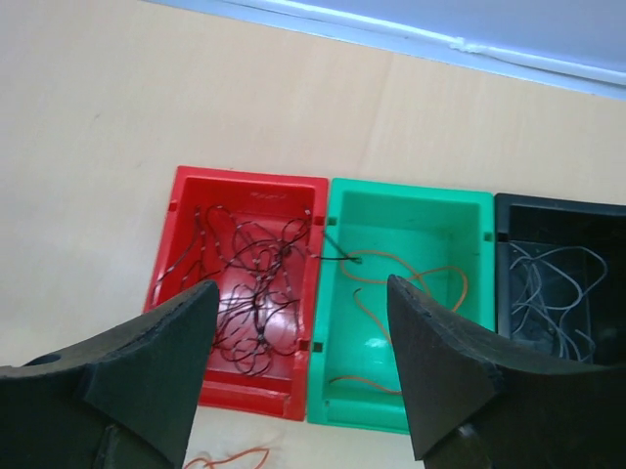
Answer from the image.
Does the spot at (x=552, y=130) or the spot at (x=420, y=313) sit farther from the camera? -> The spot at (x=552, y=130) is the farther one.
How far back from the lens is the spot at (x=106, y=254)? [cm] -> Looks like 36.3 centimeters.
Find the real distance, not the image one, between the spot at (x=291, y=196) and the spot at (x=241, y=133). [cm] -> Best guess: 12.5 centimeters.
Quick one: depth of the spot at (x=241, y=133)? [cm] -> The depth is 39.3 centimeters.
Give me the depth of the spot at (x=578, y=351). [cm] -> It's 31.1 centimeters away.
